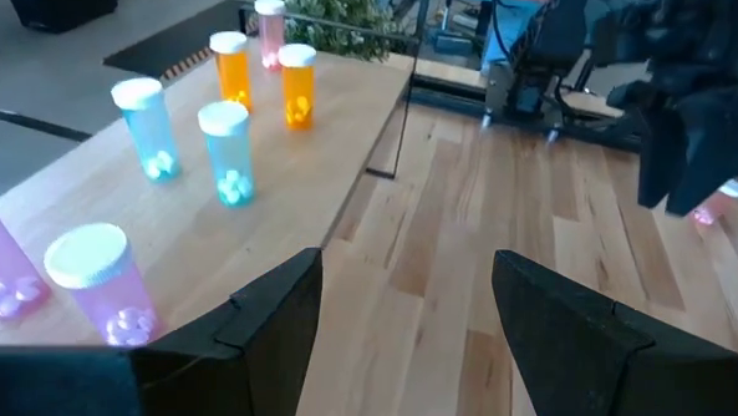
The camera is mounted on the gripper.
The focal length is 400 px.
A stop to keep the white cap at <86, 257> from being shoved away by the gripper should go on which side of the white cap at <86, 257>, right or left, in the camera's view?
left
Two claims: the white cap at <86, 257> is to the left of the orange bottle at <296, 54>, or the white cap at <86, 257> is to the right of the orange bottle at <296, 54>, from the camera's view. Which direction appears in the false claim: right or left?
right
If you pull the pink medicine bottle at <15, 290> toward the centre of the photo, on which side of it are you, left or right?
right
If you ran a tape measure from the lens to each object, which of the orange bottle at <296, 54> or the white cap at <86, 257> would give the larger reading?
the orange bottle
